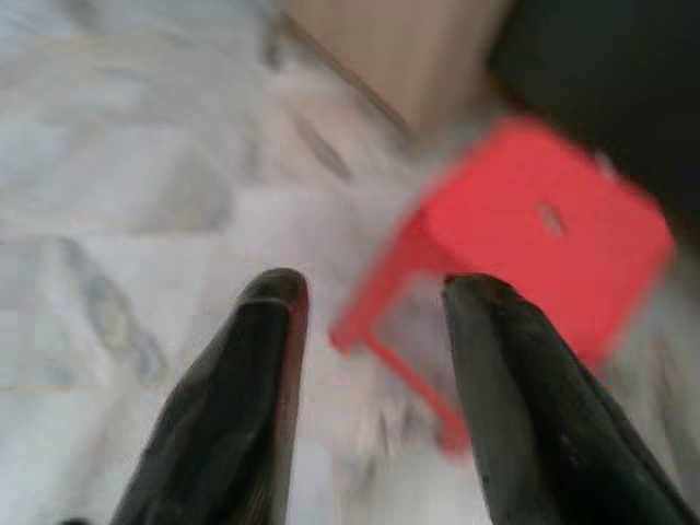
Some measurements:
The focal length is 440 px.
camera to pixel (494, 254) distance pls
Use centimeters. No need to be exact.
50 centimeters
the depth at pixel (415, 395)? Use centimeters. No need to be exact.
85 centimeters
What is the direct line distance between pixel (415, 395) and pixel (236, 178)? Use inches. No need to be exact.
24 inches
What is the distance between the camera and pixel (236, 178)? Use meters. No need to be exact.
1.01 meters
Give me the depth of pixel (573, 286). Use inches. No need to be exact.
19 inches
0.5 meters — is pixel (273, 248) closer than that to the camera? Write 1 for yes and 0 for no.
0
